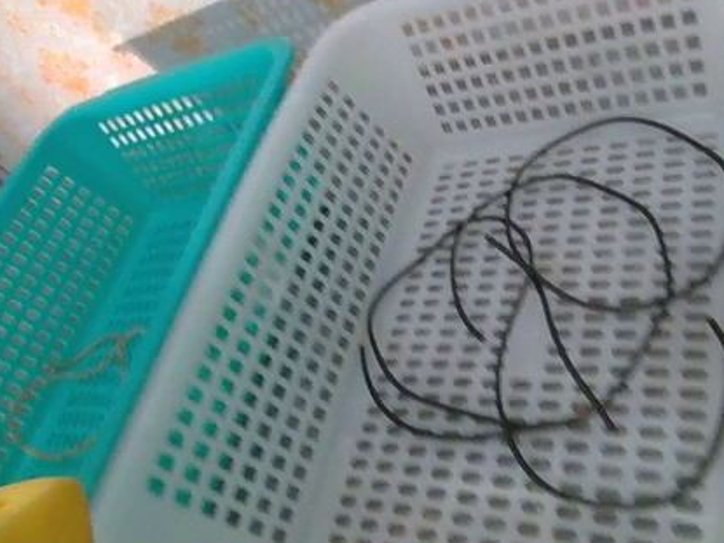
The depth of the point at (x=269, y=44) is 43.3 cm.
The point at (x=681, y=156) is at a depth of 35.3 cm.
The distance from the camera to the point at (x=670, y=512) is 26.3 cm.
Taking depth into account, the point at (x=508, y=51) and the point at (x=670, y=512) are 25.8 cm apart.
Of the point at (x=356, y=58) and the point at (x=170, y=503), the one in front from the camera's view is the point at (x=170, y=503).
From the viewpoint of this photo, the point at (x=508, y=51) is 38.7 cm away.
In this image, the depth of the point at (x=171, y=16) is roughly 55.5 cm.
